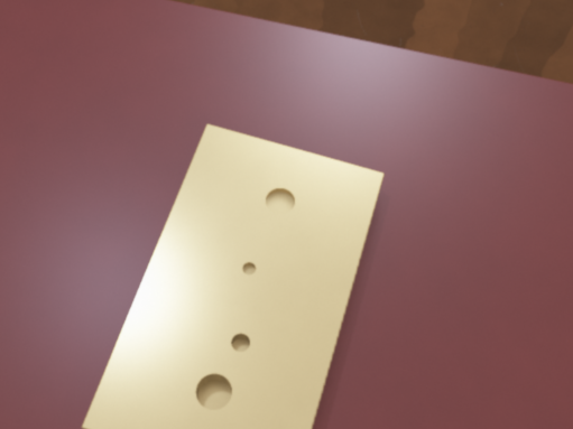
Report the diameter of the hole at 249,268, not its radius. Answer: 0.7cm
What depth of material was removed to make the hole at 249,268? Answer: 0.4cm
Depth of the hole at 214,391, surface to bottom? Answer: 1.3cm
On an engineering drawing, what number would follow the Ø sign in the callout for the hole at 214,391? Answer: 1.7cm
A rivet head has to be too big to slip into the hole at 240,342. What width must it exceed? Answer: 0.9cm
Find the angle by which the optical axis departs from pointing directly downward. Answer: 26°
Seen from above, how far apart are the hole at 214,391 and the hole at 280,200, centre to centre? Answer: 10.6cm
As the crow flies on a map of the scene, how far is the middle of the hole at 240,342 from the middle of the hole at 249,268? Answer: 3.9cm
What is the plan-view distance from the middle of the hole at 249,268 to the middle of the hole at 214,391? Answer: 6.4cm
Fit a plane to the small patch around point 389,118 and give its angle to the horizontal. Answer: 0°
